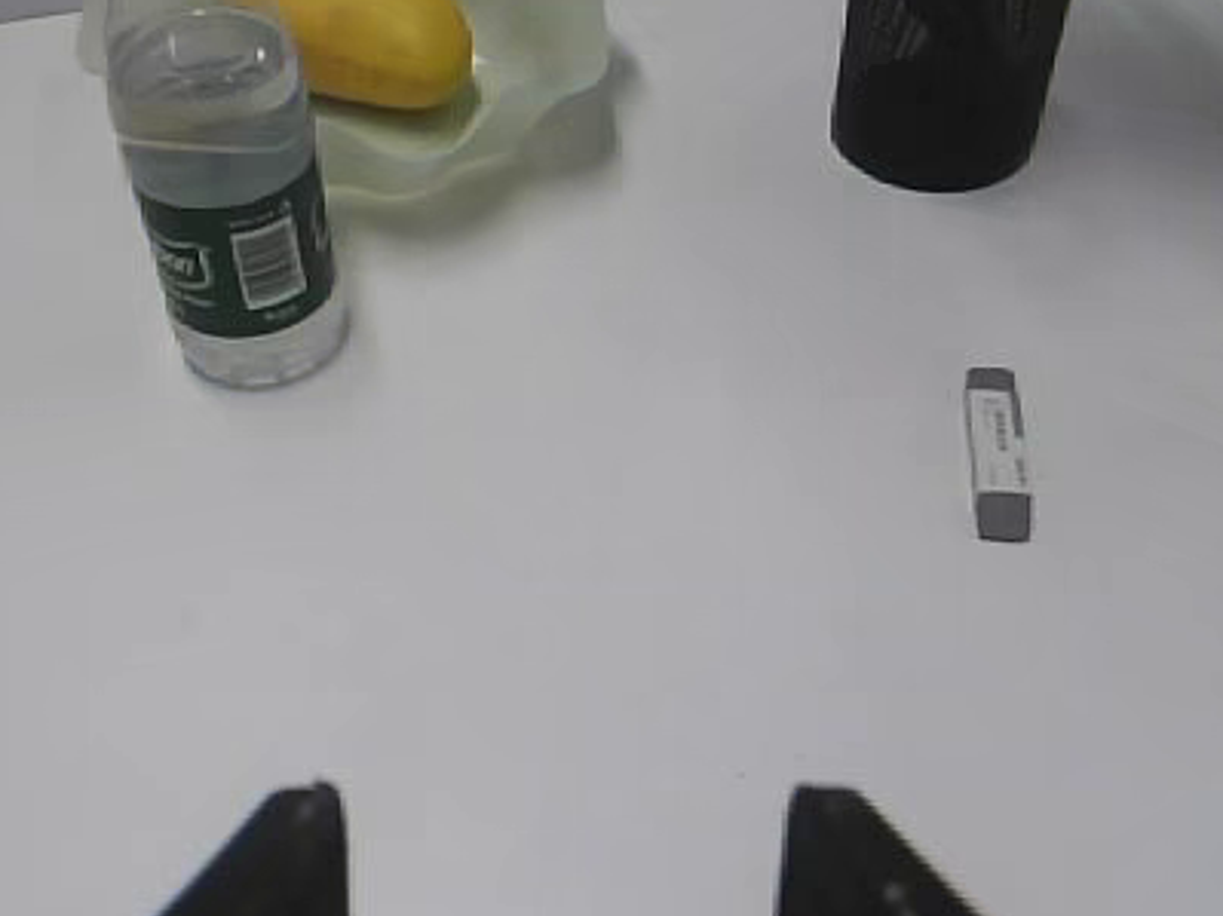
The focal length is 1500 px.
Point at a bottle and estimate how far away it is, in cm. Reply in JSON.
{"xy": [206, 84], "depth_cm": 41.9}
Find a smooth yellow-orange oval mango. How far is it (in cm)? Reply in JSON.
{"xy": [378, 26], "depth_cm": 57.9}
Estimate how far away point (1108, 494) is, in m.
0.465
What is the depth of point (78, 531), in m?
0.468
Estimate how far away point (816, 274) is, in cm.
54.1
